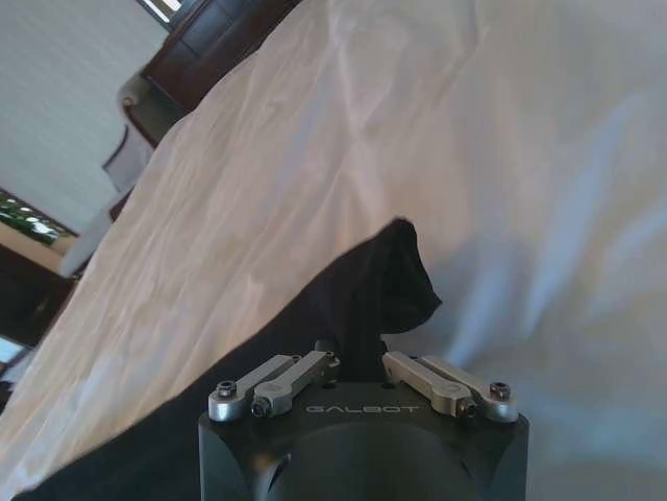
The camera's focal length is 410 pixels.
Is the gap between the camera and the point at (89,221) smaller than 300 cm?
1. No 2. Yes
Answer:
1
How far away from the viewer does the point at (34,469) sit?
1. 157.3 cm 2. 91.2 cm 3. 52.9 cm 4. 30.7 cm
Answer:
3
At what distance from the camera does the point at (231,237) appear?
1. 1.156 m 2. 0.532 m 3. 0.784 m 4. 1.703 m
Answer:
2
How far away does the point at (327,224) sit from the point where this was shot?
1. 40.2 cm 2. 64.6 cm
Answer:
1
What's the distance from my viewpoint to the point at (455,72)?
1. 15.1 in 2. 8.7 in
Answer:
1
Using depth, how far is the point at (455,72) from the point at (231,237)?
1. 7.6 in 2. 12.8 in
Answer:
2
